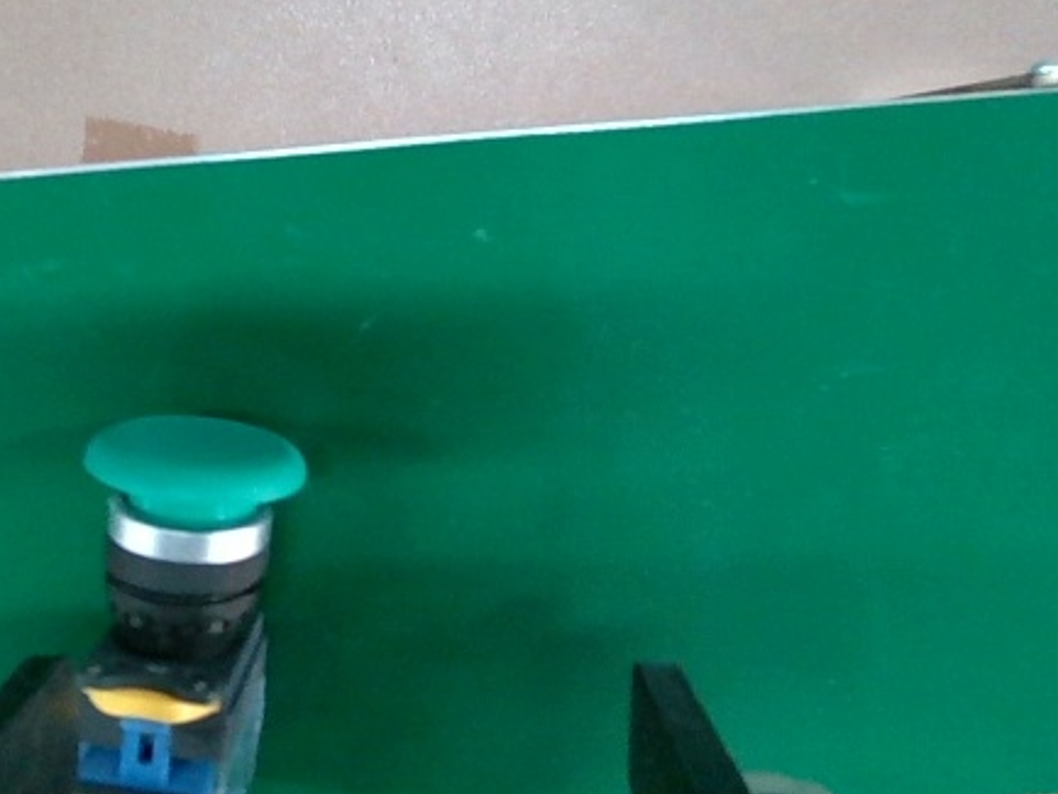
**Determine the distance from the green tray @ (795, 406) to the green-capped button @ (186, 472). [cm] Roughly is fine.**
12cm

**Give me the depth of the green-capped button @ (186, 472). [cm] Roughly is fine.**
17cm

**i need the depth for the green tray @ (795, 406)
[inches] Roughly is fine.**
7in

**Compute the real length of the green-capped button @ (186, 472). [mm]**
39mm

